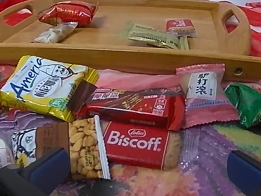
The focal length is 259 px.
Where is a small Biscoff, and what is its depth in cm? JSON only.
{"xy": [179, 25], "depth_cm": 33.2}
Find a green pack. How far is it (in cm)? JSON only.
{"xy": [250, 106], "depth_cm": 19.3}
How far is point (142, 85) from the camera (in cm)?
23.7
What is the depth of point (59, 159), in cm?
10.9
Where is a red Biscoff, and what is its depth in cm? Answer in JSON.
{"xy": [139, 143], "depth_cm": 18.0}
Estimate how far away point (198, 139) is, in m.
0.19
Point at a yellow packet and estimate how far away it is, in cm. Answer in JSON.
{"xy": [44, 86], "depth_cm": 22.1}
